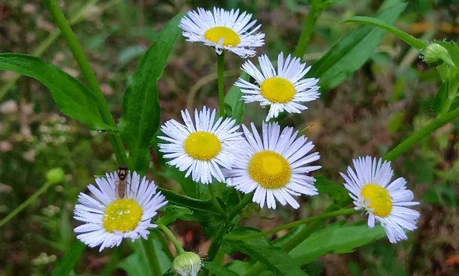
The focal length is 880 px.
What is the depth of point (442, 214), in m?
0.23
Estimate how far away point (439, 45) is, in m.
0.18
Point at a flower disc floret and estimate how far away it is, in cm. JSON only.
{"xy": [269, 169], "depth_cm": 17.5}
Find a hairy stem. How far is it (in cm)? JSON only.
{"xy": [221, 82], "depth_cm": 18.1}
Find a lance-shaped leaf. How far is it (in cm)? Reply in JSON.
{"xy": [146, 98], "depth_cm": 18.9}
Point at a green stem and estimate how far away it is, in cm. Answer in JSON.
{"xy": [293, 225], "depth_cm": 17.2}
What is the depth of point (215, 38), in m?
0.19
